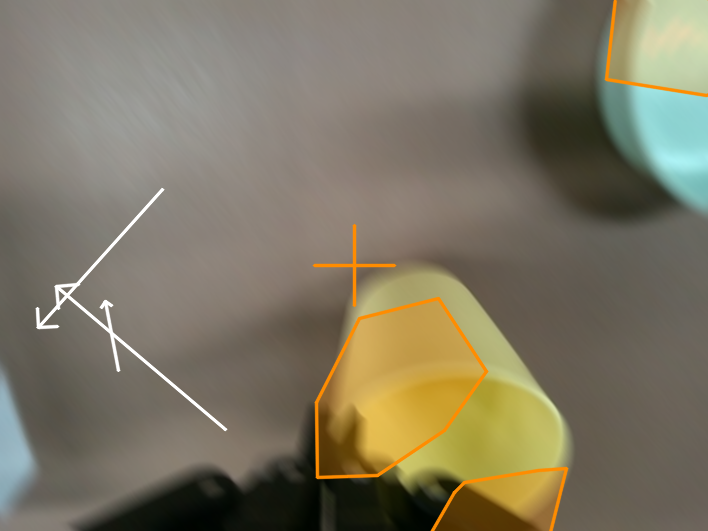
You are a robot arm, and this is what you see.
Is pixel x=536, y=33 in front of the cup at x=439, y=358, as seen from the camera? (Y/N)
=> N
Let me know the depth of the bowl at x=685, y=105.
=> 20.1 cm
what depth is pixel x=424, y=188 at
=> 21.1 cm
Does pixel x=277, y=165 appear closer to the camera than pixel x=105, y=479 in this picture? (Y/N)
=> Y
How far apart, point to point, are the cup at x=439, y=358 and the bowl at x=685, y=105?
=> 16.8 cm
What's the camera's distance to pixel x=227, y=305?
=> 22.6 cm
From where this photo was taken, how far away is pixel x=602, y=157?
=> 20.9 cm
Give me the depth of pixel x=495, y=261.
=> 22.1 cm
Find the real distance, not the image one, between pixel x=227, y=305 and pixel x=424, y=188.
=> 10.9 cm
